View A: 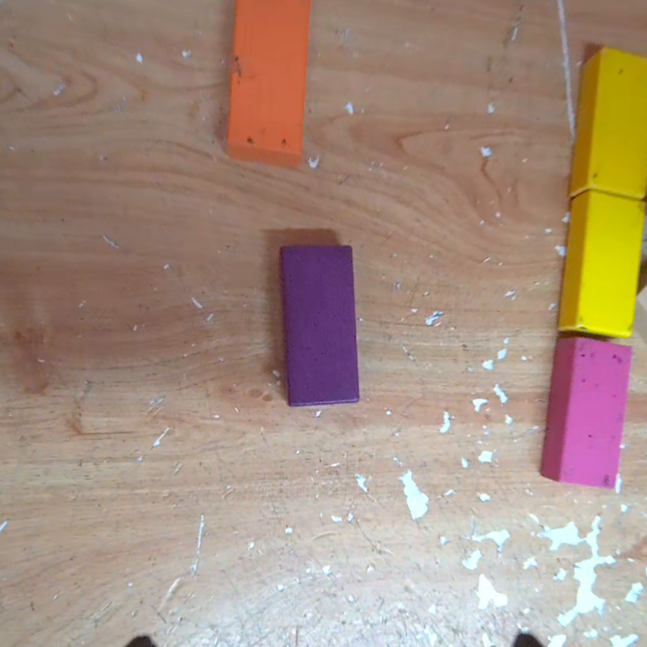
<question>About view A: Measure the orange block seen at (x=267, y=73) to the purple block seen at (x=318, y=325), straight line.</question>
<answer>3.7 inches.</answer>
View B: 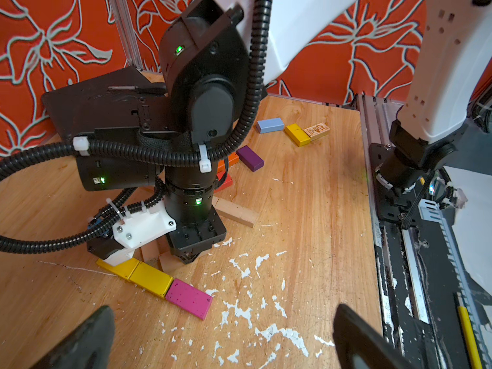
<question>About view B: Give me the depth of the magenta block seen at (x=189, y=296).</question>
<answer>12.2 inches.</answer>
